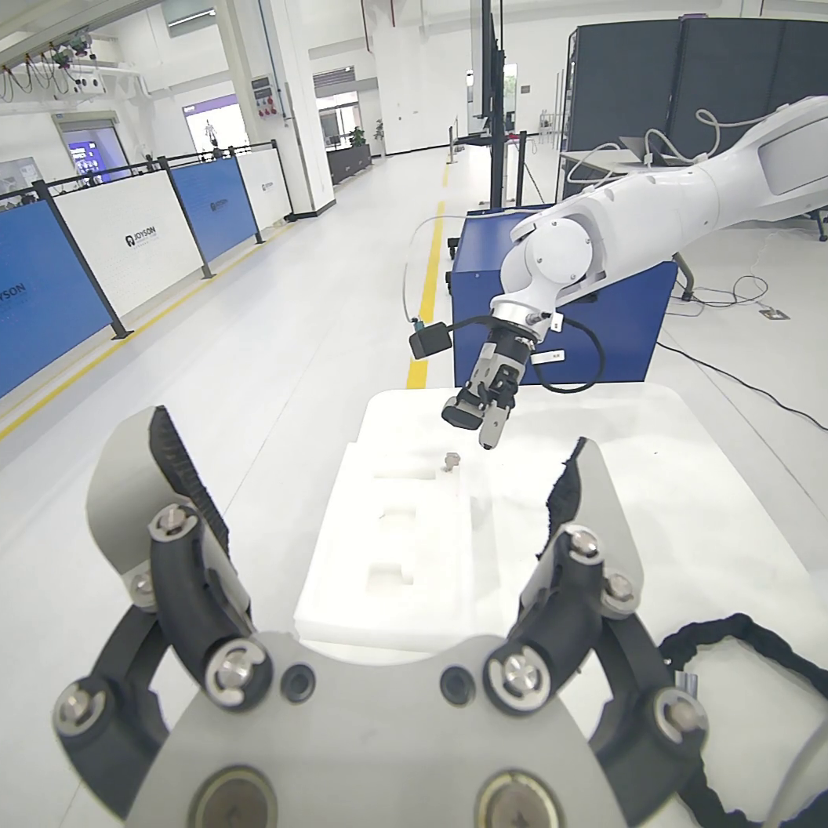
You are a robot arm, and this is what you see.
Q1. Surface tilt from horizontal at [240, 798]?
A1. about 29°

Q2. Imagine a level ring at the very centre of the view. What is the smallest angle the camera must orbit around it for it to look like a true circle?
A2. about 54°

